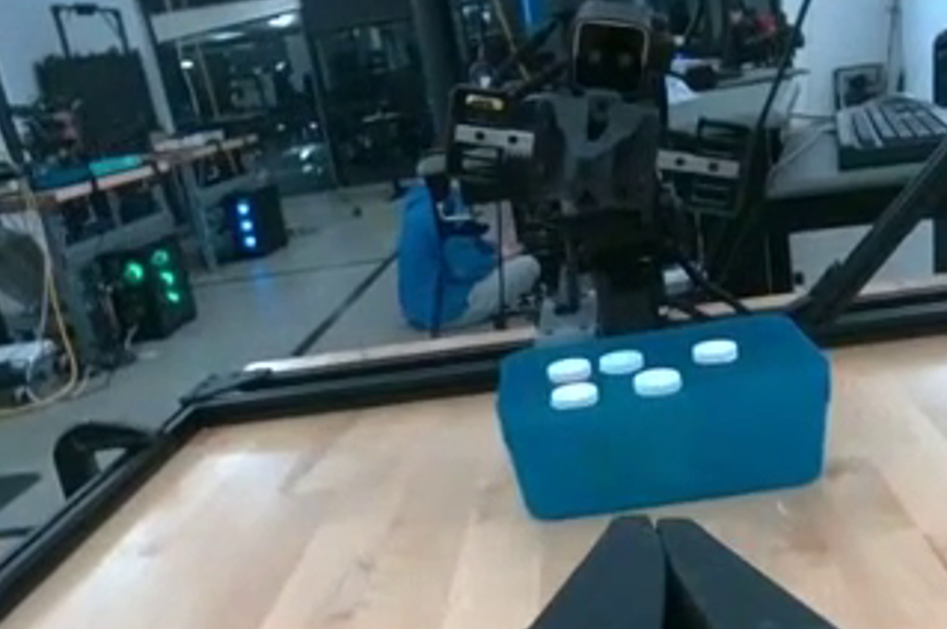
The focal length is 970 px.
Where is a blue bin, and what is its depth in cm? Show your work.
Location: (725, 437)
Endpoints: (505, 441), (828, 392)
Size in the image = sqrt((828 - 505)^2 + (441 - 392)^2) = 327 px
Actual size: about 17.5 cm
Depth = focal length * actual size / size in the image = 970 * 17.5 / 327 = 51.9 cm
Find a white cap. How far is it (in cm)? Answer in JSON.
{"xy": [660, 384], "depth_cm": 54.1}
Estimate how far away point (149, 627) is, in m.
0.490
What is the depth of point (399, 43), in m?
5.069
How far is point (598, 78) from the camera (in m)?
0.588
